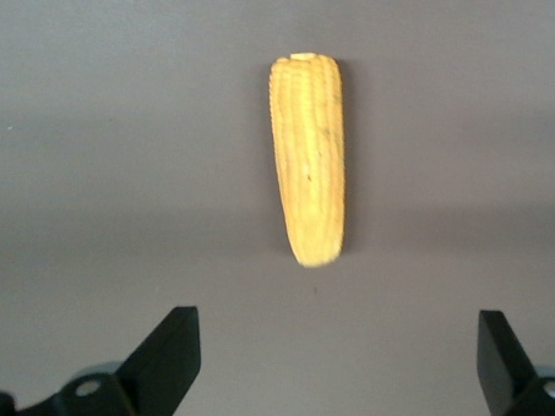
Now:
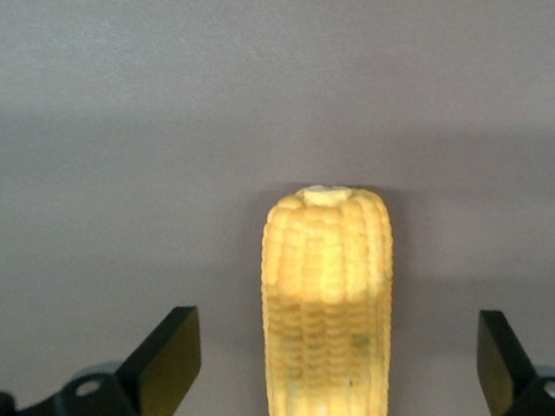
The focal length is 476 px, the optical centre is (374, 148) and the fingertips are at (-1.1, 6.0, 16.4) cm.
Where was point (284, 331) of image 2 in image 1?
[283, 127]
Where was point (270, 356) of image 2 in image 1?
[277, 145]
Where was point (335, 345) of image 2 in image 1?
[309, 132]
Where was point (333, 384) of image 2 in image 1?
[311, 154]
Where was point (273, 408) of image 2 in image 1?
[280, 174]
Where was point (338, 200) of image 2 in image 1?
[309, 57]
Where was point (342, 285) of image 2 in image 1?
[312, 99]
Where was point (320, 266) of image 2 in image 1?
[300, 88]
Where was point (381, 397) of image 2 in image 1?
[338, 167]
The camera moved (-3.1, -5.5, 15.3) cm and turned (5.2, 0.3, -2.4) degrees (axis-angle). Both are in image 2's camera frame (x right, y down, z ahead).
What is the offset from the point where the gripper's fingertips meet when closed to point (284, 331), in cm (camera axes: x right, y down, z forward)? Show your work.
Match in image 1: (283, 127)
Lens distortion: small
Corrected for the turn = (283, 127) rotated by (-5.2, -0.3, 2.4) degrees = (280, 166)
Disparity in y = 166 - 331 = -165 px
Pixels from centre = 166 - 148 = 18 px
Depth = (focal length × move down - pixels from centre × move ahead) / disparity = (476 × (-5.5) - 18 × 15.3) / (-165) = (-2618 - 275.4) / (-165) = -2893.4 / (-165) = 17.5 cm
Right of the camera = (x - centre x) × depth / focal length = (284 - 374) × 17.5 / 476 = -3.3 cm
Down from the camera = (y - centre y) × depth / focal length = (331 - 148) × 17.5 / 476 = 6.7 cm
Offset = (right, down, depth) - fingertips = (-3.3, 6.7, 17.5) - (-1.1, 6.0, 16.4) = (-2.2, 0.7, 1.1) cm
Between the fingers? maybe
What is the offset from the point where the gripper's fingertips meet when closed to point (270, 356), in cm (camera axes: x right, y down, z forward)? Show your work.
Match in image 1: (277, 145)
Lens distortion: small
Corrected for the turn = (277, 145) rotated by (-5.2, -0.3, 2.4) degrees = (273, 184)
Disparity in y = 184 - 356 = -172 px
Pixels from centre = 184 - 148 = 36 px
Depth = (focal length × move down - pixels from centre × move ahead) / disparity = (476 × (-5.5) - 36 × 15.3) / (-172) = (-2618 - 550.8) / (-172) = -3168.8 / (-172) = 18.4 cm
Right of the camera = (x - centre x) × depth / focal length = (270 - 374) × 18.4 / 476 = -4.0 cm
Down from the camera = (y - centre y) × depth / focal length = (356 - 148) × 18.4 / 476 = 8.0 cm
Offset = (right, down, depth) - fingertips = (-4.0, 8.0, 18.4) - (-1.1, 6.0, 16.4) = (-2.9, 2.0, 2.0) cm
Between the fingers? no
